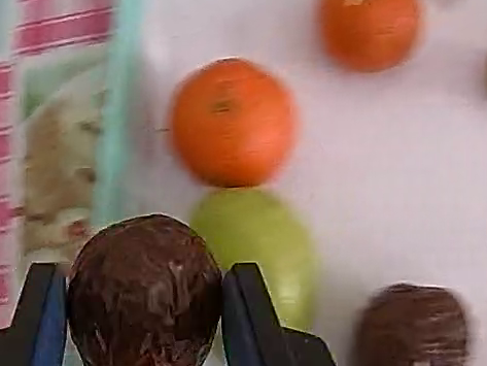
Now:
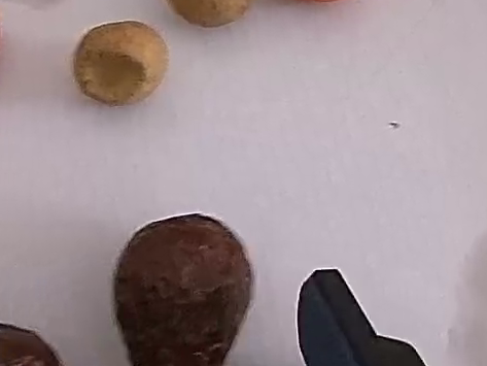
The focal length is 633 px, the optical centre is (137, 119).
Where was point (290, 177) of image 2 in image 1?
out of view
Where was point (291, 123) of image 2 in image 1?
out of view
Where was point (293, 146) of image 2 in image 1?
out of view
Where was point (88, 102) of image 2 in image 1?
out of view
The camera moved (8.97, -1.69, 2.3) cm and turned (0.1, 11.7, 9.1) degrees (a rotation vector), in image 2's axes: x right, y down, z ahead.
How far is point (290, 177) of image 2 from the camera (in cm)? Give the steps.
Match in image 1: out of view, so can't triangulate
Depth ≈ 16.9 cm
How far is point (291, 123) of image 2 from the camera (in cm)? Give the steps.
Match in image 1: out of view, so can't triangulate
Depth ≈ 17.4 cm
